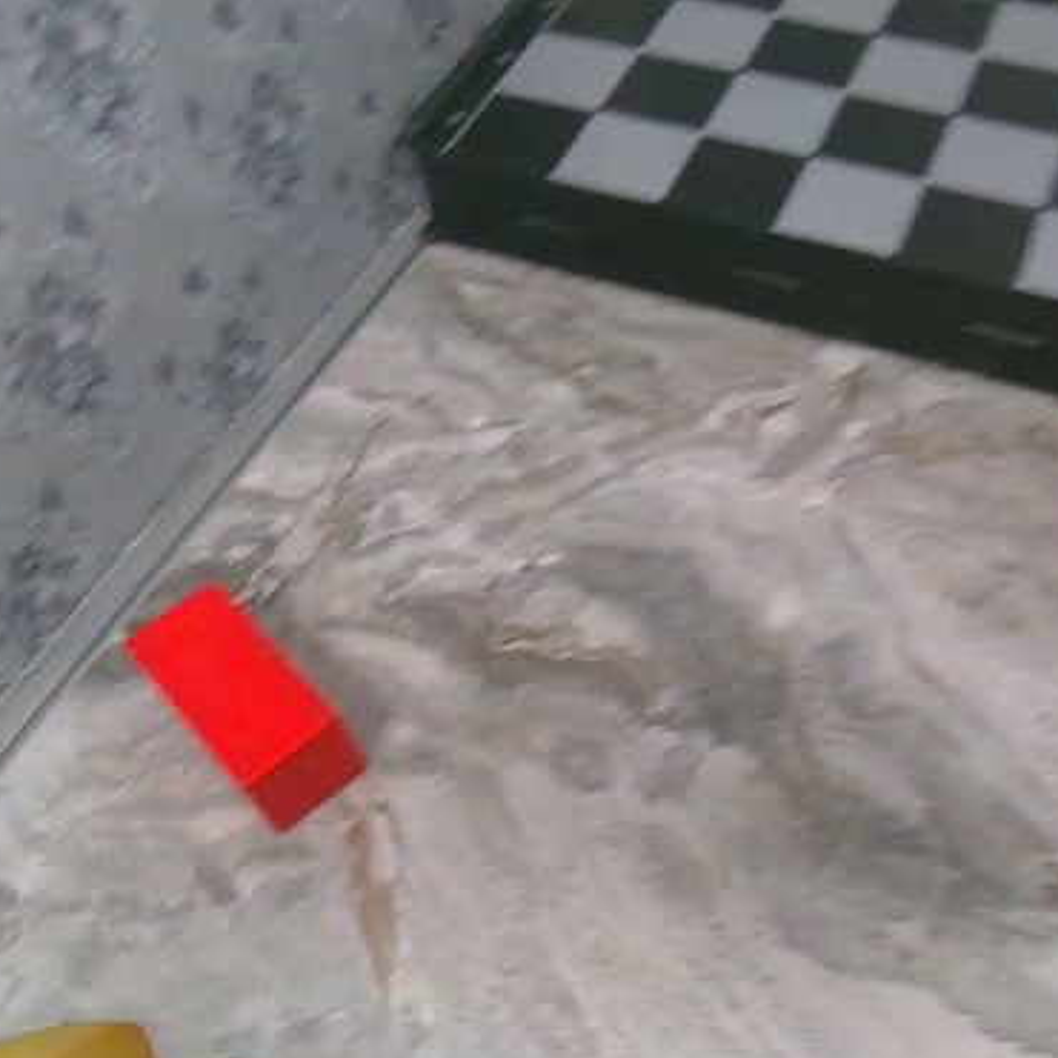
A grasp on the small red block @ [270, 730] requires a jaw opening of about 3 cm.
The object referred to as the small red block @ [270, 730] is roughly 7 cm long.
